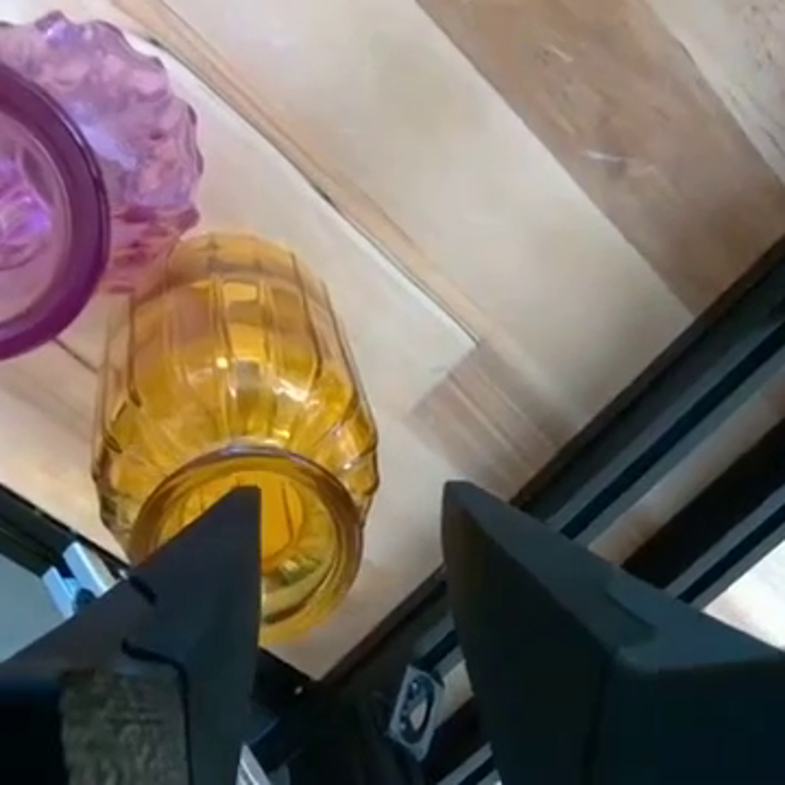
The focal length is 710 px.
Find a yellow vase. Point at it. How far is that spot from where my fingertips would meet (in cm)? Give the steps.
Where the fingertips would meet: pixel (359, 513), depth ≈ 10.9 cm
Yellow vase: pixel (234, 411), depth ≈ 11.5 cm
Forward = object depth − fingertip depth = 11.5 − 10.9 = 0.6 cm
Right of the fingertips ≈ -2.0 cm
Down from the fingertips ≈ -1.6 cm
Total distance = √(forward² + right² + down²) = √(0.6² + (-2.0)² + (-1.6)²) = 2.6 cm
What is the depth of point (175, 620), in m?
0.06
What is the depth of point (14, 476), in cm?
22.1
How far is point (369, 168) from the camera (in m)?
0.20
